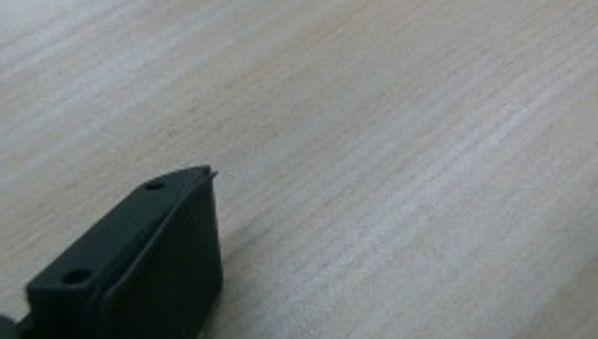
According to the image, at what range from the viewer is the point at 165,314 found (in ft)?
0.25

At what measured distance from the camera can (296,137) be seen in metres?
0.12

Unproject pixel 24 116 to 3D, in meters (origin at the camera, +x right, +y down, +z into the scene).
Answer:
(-0.059, -0.012, 0.132)

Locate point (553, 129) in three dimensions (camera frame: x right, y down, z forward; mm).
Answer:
(54, -9, 113)

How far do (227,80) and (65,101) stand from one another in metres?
0.04

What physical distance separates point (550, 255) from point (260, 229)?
2.21 inches

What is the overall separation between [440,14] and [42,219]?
97 mm

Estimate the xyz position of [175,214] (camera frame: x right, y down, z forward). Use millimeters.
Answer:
(-16, 6, 78)

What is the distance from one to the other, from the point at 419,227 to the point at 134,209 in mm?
53

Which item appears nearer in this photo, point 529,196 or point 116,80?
point 529,196

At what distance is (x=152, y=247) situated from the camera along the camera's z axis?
2.84 inches

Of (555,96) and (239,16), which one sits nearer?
(555,96)

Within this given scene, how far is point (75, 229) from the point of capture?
0.12 metres

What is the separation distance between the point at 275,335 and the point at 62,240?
46mm

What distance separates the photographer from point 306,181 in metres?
0.12

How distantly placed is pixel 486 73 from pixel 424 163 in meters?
0.03

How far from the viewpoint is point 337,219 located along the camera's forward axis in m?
0.11

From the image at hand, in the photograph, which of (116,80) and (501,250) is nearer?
(501,250)

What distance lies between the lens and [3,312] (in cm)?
11.1

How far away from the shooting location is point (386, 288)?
0.10 meters

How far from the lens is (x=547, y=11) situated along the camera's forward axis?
12.8cm
